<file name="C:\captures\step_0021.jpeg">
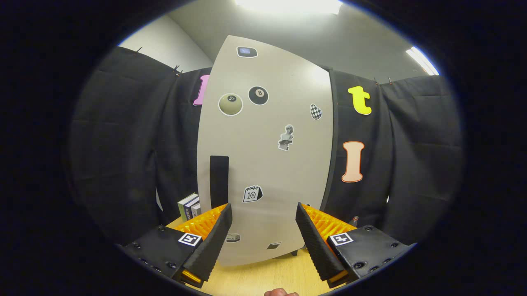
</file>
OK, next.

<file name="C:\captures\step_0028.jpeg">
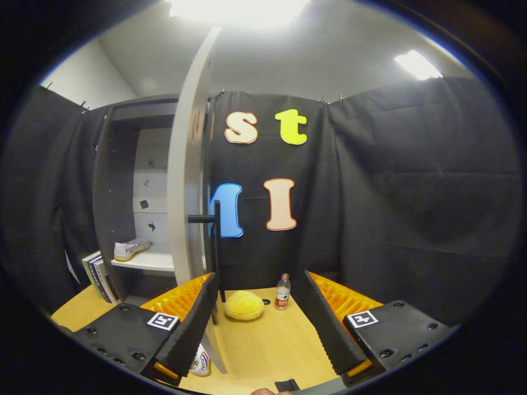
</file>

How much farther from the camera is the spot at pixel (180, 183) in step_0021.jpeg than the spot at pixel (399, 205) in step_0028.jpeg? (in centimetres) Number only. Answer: 24.7
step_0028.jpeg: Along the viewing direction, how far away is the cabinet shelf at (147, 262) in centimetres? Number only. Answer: 46.5
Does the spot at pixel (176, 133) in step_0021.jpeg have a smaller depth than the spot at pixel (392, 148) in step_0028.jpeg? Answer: No.
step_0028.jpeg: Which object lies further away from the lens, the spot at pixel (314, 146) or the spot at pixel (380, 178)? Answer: spot at pixel (314, 146)
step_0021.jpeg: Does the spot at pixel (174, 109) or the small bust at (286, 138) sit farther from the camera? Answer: spot at pixel (174, 109)
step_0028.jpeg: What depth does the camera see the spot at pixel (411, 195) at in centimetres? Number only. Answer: 54.4
